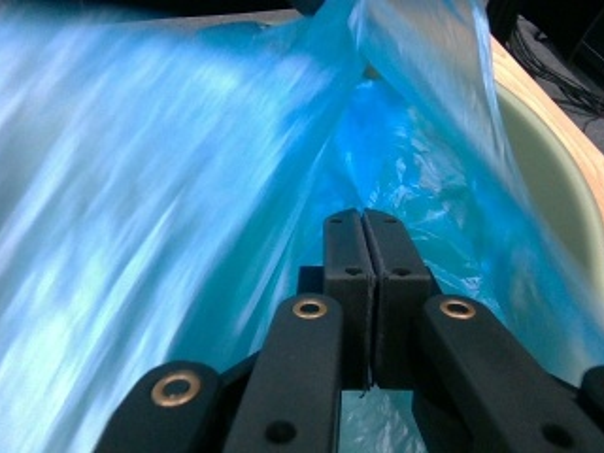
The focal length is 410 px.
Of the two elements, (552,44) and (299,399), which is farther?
(552,44)

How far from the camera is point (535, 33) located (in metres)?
1.535

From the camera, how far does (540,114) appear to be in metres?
0.481

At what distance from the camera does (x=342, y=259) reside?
0.086 m

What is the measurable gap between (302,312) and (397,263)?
23 mm

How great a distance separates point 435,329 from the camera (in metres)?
0.066

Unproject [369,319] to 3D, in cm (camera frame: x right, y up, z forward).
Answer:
(1.3, -1.8, 8.1)

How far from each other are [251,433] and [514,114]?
188 millimetres

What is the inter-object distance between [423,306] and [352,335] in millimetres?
16

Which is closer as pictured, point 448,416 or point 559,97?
point 448,416

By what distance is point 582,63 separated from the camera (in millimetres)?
1367

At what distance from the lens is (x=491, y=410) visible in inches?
1.95

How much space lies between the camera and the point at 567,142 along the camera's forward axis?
1.498ft

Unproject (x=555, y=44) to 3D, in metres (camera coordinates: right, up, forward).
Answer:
(0.917, 0.658, 1.434)

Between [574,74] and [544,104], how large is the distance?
122.3 cm

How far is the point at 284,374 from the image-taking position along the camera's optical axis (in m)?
0.057

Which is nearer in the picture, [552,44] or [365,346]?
[365,346]

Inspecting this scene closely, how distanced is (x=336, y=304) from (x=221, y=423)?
0.027m

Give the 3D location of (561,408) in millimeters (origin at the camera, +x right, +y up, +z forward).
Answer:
(32, -22, 49)

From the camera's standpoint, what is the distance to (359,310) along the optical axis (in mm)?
80

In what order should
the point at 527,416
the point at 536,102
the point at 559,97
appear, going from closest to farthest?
the point at 527,416
the point at 536,102
the point at 559,97

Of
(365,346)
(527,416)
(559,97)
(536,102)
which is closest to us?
(527,416)

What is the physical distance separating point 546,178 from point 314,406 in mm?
165
